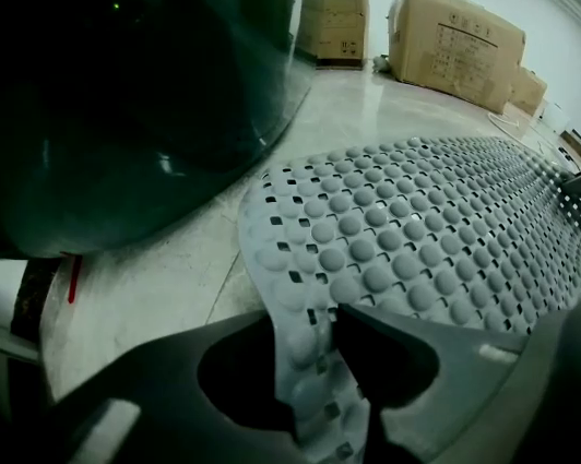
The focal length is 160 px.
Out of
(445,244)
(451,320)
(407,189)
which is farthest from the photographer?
(407,189)

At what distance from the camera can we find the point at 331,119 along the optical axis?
0.900 feet

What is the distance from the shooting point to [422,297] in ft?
0.323

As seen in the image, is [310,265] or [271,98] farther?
[271,98]

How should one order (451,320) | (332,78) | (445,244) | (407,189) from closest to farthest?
1. (451,320)
2. (445,244)
3. (407,189)
4. (332,78)

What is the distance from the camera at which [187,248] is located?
0.164 m

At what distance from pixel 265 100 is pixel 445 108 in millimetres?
553

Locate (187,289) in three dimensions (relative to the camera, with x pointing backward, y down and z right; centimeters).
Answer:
(-13.9, 5.3, -9.6)

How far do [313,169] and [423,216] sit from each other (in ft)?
0.426

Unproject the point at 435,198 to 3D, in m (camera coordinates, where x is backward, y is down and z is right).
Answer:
(-0.139, -0.036, 0.157)

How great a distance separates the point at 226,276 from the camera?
0.140 metres

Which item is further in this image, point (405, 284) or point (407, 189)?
point (407, 189)

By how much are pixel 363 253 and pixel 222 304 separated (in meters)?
0.122

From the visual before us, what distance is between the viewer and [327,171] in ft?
0.592

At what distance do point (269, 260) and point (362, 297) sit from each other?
7.6 cm

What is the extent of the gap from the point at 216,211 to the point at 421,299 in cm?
21.4

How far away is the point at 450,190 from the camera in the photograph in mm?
139

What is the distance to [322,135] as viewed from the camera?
24.0cm

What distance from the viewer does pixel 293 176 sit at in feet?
0.595

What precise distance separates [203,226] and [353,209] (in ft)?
0.520

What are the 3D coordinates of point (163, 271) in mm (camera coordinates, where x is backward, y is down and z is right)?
(-154, 42, -135)

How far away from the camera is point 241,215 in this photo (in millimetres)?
139
